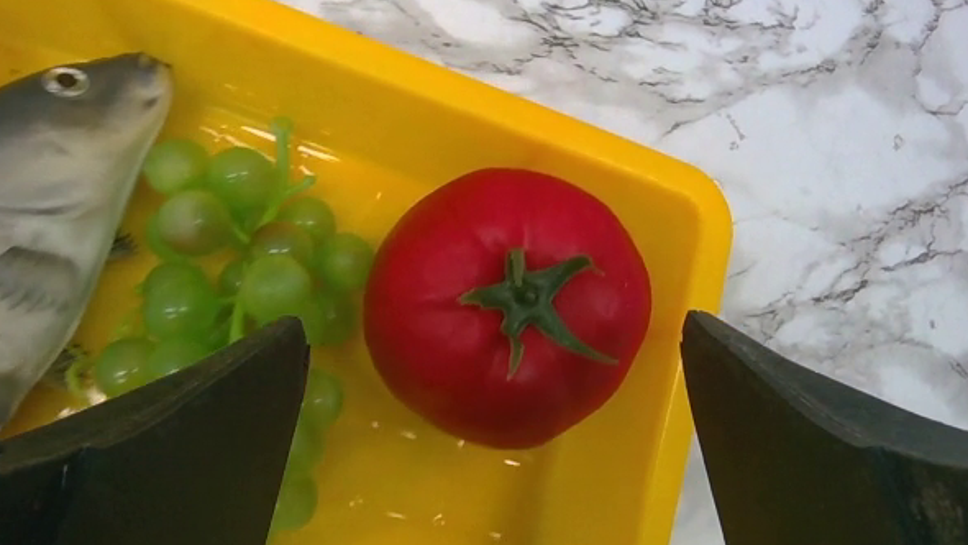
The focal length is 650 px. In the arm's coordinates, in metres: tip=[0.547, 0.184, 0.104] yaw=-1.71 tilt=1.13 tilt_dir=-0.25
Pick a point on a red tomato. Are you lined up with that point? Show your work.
Red tomato: pixel (507, 304)
Going straight down, the gripper lands at: (480, 336)
Error right in the image ≈ 0.007 m
Error up in the image ≈ 0.007 m
Image right, in the arm's axes = (cos(yaw), sin(yaw)) = (cos(-1.71), sin(-1.71)) = (-0.139, -0.990)
Image up, in the arm's axes = (-sin(yaw), cos(yaw)) = (0.990, -0.139)
Move = error right × image right + error up × image up = 0.007 × (-0.139, -0.990) + 0.007 × (0.990, -0.139) = (0.006, -0.008) m
Goal = tip + move = (0.547, 0.184) + (0.006, -0.008) = (0.553, 0.176) m
Distance to move = √(0.006² + (-0.008)²) = 0.010 m
Lined up (within 0.02 m)? 0.010 < 0.02, so yes
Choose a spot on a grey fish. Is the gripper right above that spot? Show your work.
Grey fish: pixel (54, 176)
Going straight down, the gripper lands at: (480, 336)
Error right in the image ≈ -0.110 m
Error up in the image ≈ 0.041 m
Image right, in the arm's axes = (cos(yaw), sin(yaw)) = (cos(-1.71), sin(-1.71)) = (-0.139, -0.990)
Image up, in the arm's axes = (-sin(yaw), cos(yaw)) = (0.990, -0.139)
Move = error right × image right + error up × image up = -0.110 × (-0.139, -0.990) + 0.041 × (0.990, -0.139) = (0.056, 0.103) m
Goal = tip + move = (0.547, 0.184) + (0.056, 0.103) = (0.603, 0.287) m
Distance to move = √(0.056² + 0.103²) = 0.117 m
Lined up (within 0.02 m)? 0.117 ≥ 0.02, so no
